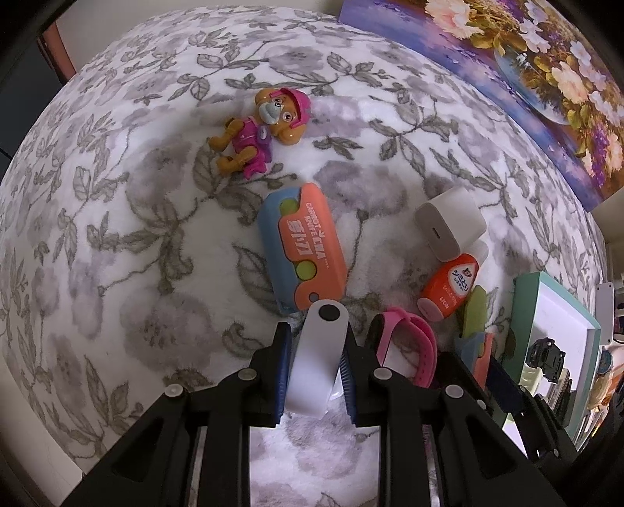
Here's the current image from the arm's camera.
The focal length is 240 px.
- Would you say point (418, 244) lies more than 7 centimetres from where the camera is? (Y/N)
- Y
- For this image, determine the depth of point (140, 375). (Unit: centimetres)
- 11.8 centimetres
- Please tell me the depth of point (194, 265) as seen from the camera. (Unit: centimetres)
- 13.6 centimetres
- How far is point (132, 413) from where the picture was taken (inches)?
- 4.4 inches
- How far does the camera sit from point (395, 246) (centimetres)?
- 15.2 centimetres
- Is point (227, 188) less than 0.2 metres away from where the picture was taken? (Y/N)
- Y
